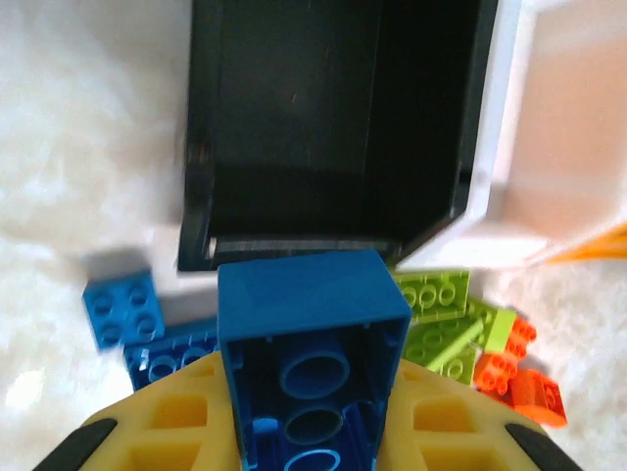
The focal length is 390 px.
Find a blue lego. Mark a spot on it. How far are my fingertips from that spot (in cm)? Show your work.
Where the fingertips would meet: pixel (310, 379), depth ~ 9.4 cm
Blue lego: pixel (312, 326), depth ~ 5.9 cm
Ahead = object depth - fingertip depth = 5.9 - 9.4 = -3.5 cm
Right of the fingertips ~ 0.0 cm
Down from the fingertips ~ -2.1 cm
Distance = sqrt(ahead**2 + right**2 + down**2) = sqrt((-3.5)**2 + 0.0**2 + (-2.1)**2) = 4.1 cm
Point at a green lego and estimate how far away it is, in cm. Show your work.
Pixel: (497, 319)
Edge pixels: (480, 346), (492, 307)
Span in pixels = sqrt((492 - 480)**2 + (346 - 307)**2) = 41 px
Physical span ~ 2.9 cm
Distance = focal length * physical span / span in pixels = 390 * 2.9 / 41 = 27.6 cm
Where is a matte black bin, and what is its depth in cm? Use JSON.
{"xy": [334, 115], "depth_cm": 21.9}
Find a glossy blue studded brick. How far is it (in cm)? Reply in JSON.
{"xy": [190, 340], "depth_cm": 20.2}
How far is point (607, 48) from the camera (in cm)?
22.5
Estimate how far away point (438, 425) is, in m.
0.067
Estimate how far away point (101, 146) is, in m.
0.184
